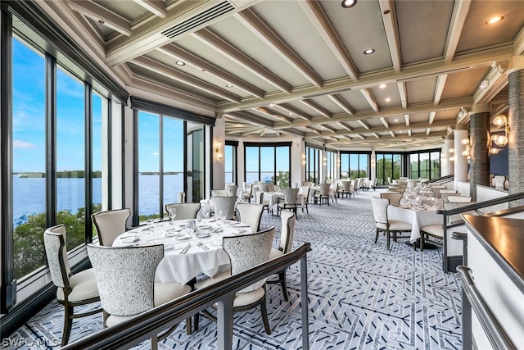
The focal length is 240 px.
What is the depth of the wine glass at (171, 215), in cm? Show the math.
Endpoints: (170, 208), (173, 221)
True span ≈ 18.7 cm
Span in the image = √((173 − 170)² + (221 − 208)²) = 13 px
Depth = focal length × true span ÷ span in the image = 240 × 18.7 ÷ 13 = 345.2 cm
